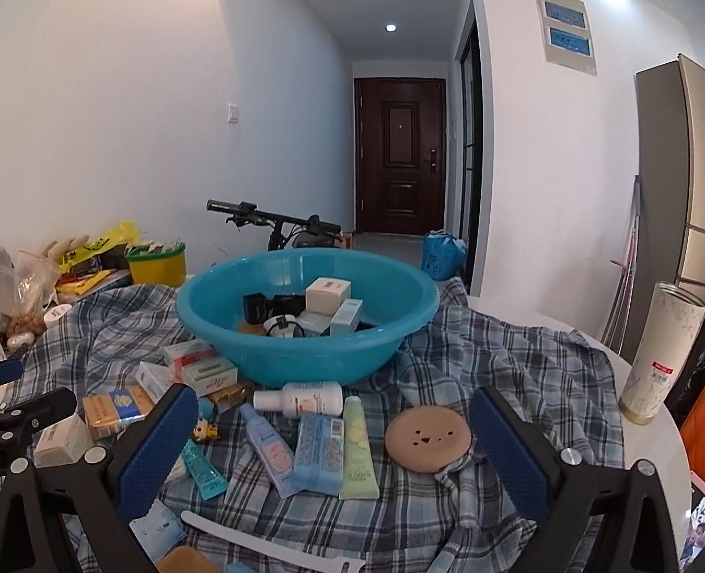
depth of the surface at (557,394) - 0.327 meters
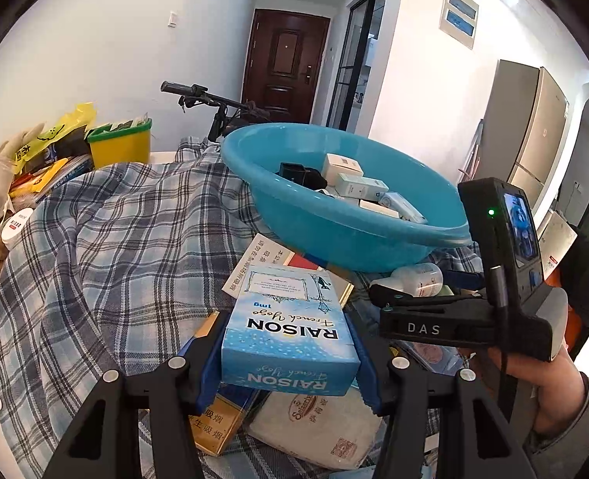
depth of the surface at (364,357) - 0.080 meters
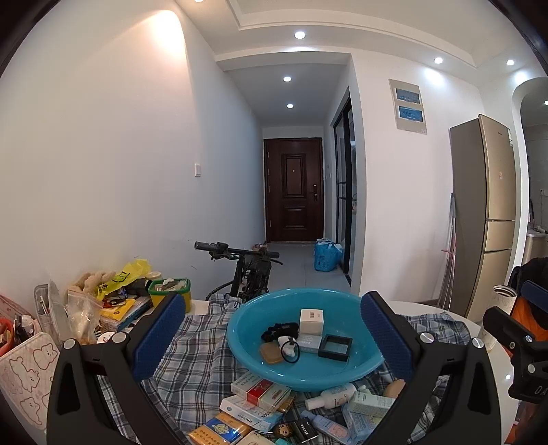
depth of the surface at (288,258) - 3.449 meters
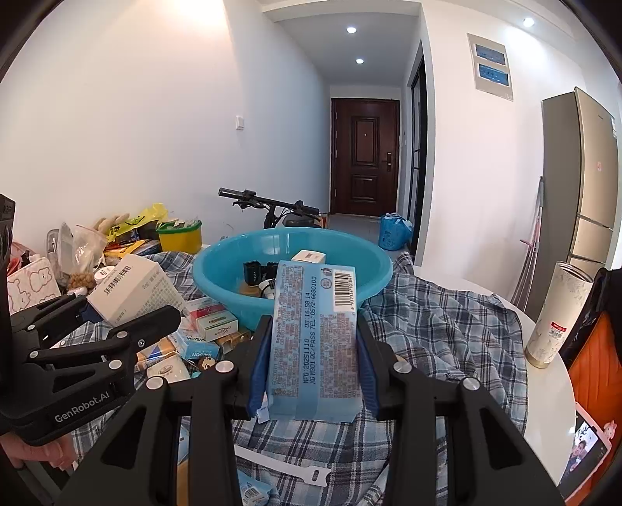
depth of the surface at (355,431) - 0.199 meters
